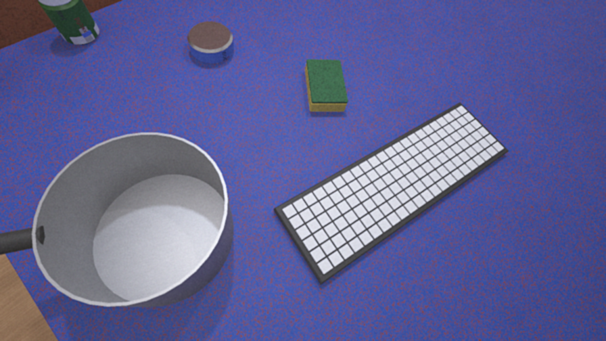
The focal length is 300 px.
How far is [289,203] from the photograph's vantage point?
465mm

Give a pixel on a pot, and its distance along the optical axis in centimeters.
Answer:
(132, 223), 43.4 centimeters

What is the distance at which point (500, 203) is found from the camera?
52.4 cm

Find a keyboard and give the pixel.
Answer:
(386,189)

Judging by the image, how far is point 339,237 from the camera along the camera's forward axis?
1.468 feet

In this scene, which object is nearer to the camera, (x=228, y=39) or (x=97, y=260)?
(x=97, y=260)

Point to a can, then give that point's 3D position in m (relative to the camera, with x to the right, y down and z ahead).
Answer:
(210, 42), at (-0.174, -0.241, 0.566)

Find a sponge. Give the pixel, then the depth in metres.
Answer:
(325, 85), 0.557 metres

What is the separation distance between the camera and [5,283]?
119.3 cm

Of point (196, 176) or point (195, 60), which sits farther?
point (195, 60)

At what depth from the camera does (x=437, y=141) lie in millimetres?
551

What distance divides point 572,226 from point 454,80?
1.141ft

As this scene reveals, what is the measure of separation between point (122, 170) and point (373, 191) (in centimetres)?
37.3

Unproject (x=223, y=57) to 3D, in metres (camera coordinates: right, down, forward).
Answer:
(-0.153, -0.219, 0.580)

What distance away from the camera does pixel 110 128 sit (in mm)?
502

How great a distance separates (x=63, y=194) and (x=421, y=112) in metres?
0.588

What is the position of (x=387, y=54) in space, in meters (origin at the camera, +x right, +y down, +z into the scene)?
(0.186, -0.254, 0.658)

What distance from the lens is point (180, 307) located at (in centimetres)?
39.8

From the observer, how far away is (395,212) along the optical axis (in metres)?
0.479

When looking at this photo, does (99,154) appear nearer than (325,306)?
Yes

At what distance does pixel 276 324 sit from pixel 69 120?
46.6 cm
